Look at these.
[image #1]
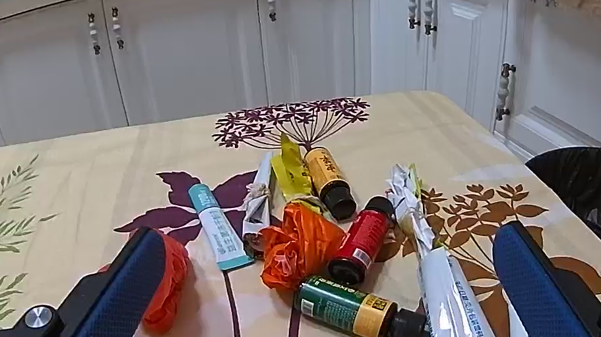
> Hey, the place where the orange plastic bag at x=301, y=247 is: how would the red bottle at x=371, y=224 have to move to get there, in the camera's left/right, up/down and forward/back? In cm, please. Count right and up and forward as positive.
[-4.3, -0.6, -2.9]
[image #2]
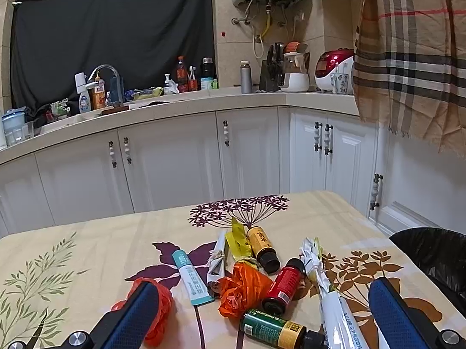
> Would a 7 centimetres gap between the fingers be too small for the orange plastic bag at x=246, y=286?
No.
